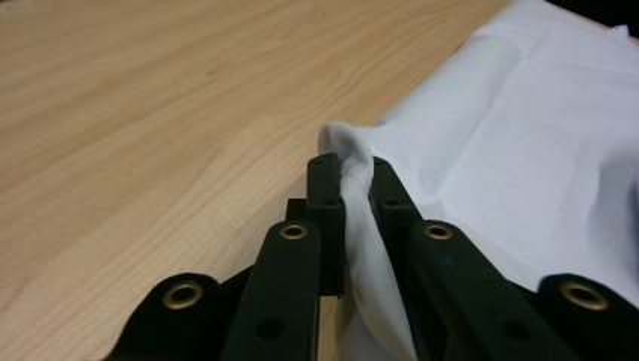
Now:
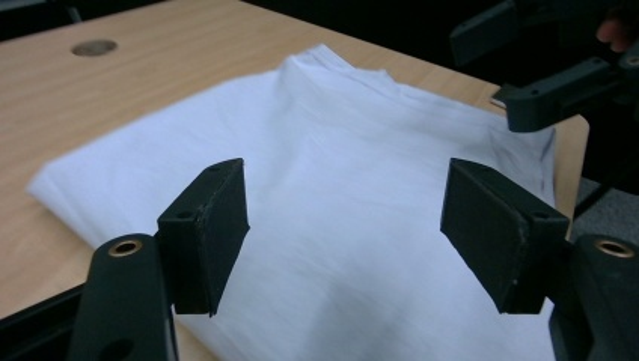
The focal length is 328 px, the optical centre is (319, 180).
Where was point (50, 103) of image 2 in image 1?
[232, 50]
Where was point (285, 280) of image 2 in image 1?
hidden
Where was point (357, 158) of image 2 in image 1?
[608, 154]
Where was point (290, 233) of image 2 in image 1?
[582, 244]
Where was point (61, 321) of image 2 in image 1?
on the gripper
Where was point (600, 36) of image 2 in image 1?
out of view
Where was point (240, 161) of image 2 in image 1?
on the gripper
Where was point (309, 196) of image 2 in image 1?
[581, 198]
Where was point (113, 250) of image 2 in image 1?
on the gripper
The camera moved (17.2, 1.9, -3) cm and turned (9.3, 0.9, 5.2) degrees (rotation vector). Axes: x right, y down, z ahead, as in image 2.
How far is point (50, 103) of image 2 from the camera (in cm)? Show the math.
Match in image 1: (232, 50)
Lens distortion: small
Corrected for the turn = (232, 50) rotated by (-9.3, -0.9, -5.2) degrees = (222, 116)
Shift in x = 222 − 50 = 172 px
Pixels from centre = 222 − 319 = -97 px
Depth = (focal length × move right − pixels from centre × move ahead) ÷ shift = (328 × 17.2 − (-97) × (-3)) ÷ 172 = (5641.6 − 291) ÷ 172 = 5350.6 ÷ 172 = 31.1 cm
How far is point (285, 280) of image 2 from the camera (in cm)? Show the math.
Match in image 1: hidden, so can't triangulate
Depth by eye ≈ 19.0 cm
